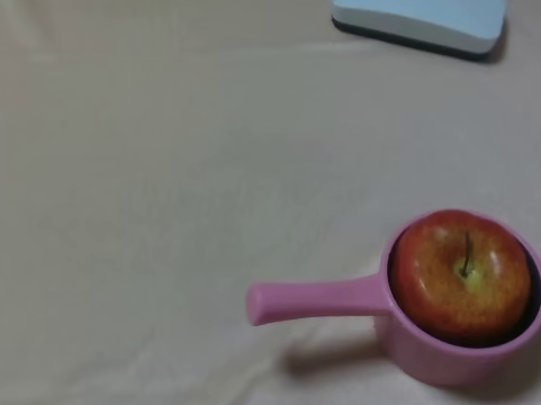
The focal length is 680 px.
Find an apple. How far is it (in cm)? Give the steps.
Position in the image: (459, 269)
Edges: (393, 254), (527, 301)
Size in the image = √((527 - 393)² + (301 - 254)²) = 142 px
Actual size ≈ 6.9 cm
Depth = focal length · actual size / size in the image = 680 · 6.9 / 142 = 33.0 cm
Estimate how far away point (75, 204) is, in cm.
43.6
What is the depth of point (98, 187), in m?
0.443
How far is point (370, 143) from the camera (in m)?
0.467
